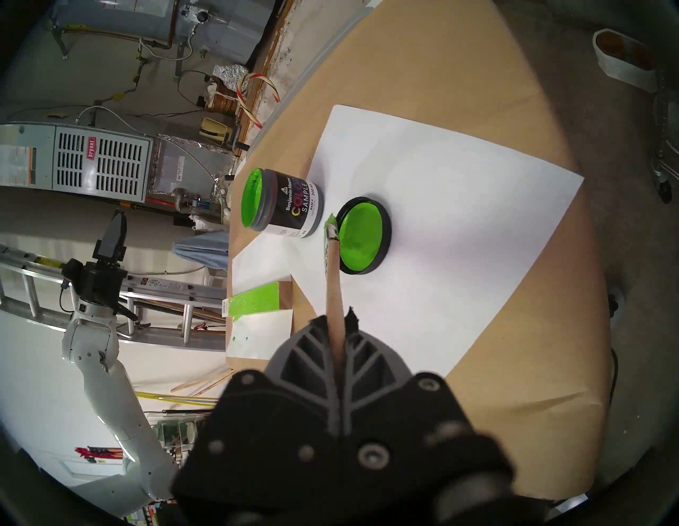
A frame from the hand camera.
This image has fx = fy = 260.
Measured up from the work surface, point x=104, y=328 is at 247 millimeters.
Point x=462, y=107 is 0 millimeters above the work surface.
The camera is 167 millimeters above the work surface.
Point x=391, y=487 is 128 millimeters above the work surface.
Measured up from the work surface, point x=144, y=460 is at 189 millimeters.
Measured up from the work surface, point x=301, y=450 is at 137 millimeters.
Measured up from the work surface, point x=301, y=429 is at 134 millimeters.
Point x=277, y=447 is 141 millimeters above the work surface.
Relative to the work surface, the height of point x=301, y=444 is 137 millimeters.
